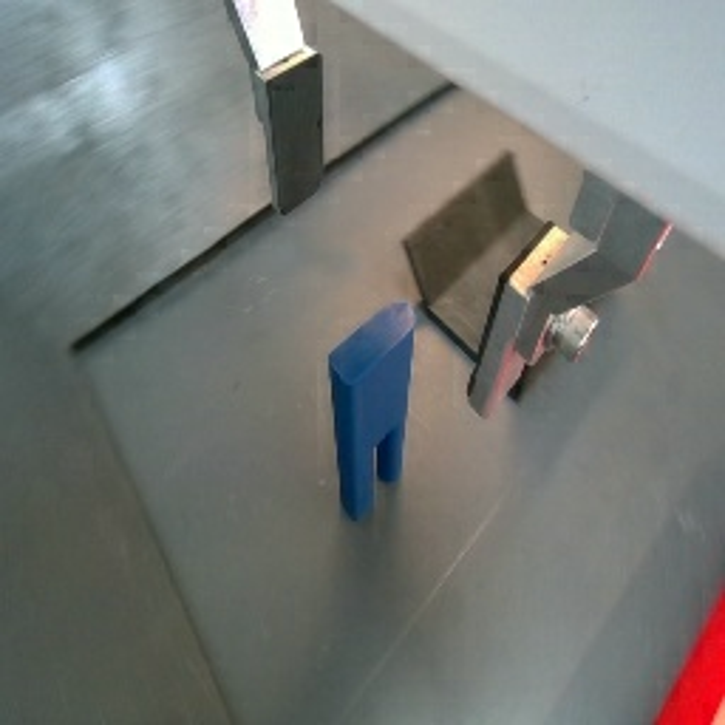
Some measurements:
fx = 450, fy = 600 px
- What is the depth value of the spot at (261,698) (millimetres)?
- 210 mm.
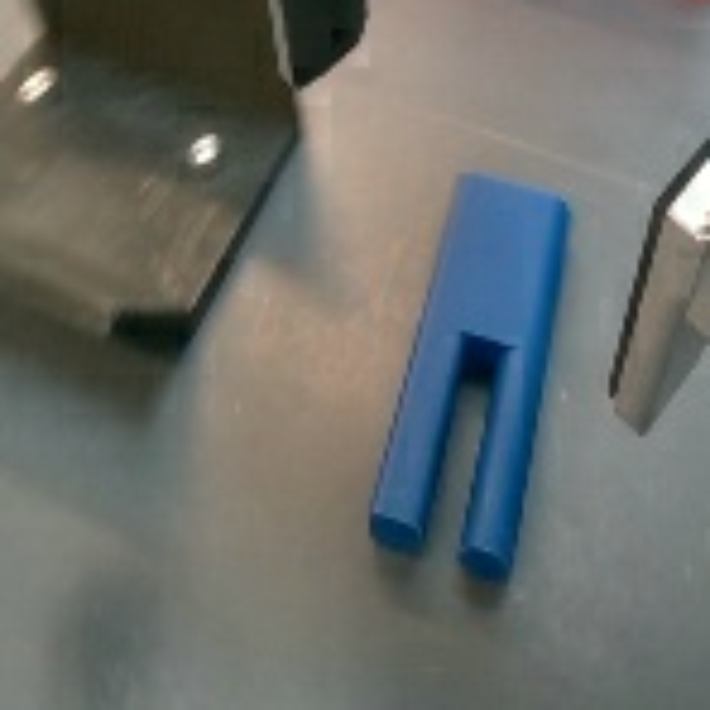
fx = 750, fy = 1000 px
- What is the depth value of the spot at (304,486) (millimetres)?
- 222 mm.
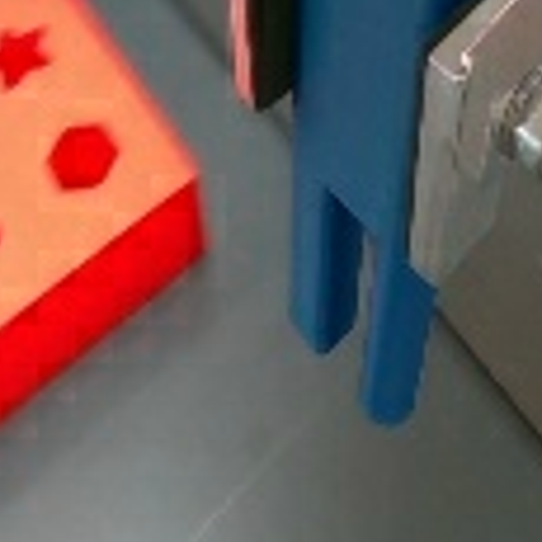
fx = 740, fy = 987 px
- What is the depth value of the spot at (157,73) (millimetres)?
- 473 mm.
